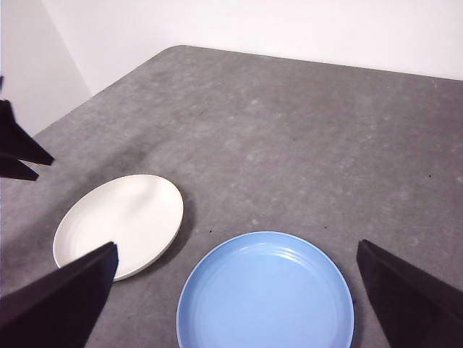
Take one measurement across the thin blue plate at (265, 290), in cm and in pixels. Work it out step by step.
Physical span ≈ 19.3 cm
Opposite edges: (183, 289), (348, 289)
Apparent span = 348 − 183 = 165 px
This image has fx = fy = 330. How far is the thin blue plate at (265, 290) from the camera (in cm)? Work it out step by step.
Depth = focal length × physical span ÷ apparent span = 330 × 19.3 ÷ 165 = 38.6 cm
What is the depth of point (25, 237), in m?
0.544
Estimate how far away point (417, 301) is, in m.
0.087
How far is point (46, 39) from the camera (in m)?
1.256
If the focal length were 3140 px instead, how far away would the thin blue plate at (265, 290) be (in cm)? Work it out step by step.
Depth = focal length × physical span ÷ apparent span = 3140 × 19.3 ÷ 165 = 367.3 cm
